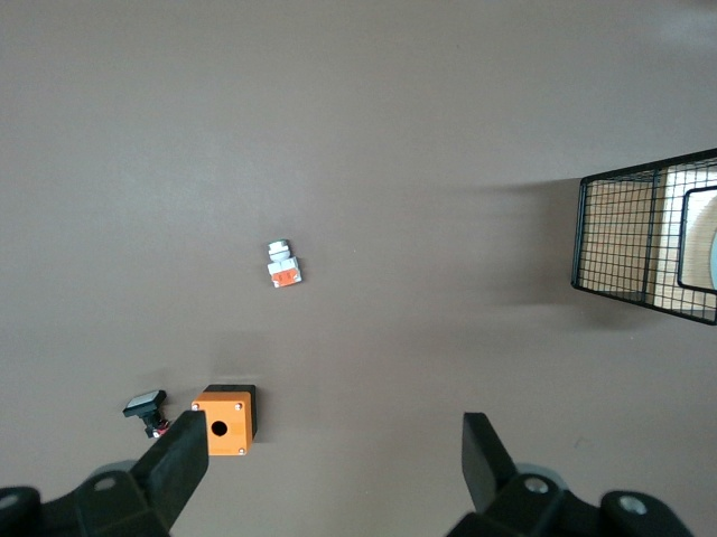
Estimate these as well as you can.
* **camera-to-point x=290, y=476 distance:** 0.66 m.
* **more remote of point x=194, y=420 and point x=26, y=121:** Point x=26, y=121.
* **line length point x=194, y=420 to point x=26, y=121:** 0.66 m.
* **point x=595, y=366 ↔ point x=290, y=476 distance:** 0.49 m.
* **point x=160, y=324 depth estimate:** 0.63 m.
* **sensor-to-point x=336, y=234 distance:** 0.62 m.
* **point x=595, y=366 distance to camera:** 0.64 m.
